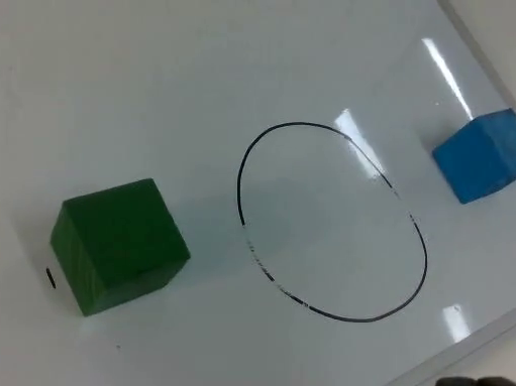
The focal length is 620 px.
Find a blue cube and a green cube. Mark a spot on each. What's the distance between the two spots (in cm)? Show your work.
Blue cube: at (488, 154), depth ≈ 46.8 cm
Green cube: at (118, 245), depth ≈ 30.2 cm
Gap across the image ≈ 25.7 cm
Depth gap = 46.8 - 30.2 = 16.6 cm
Distance = √(gap across the image² + depth gap²) = √(25.7² + 16.6²) = 30.6 cm
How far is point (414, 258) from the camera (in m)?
0.452
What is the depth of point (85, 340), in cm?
33.1
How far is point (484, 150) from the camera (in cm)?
47.0
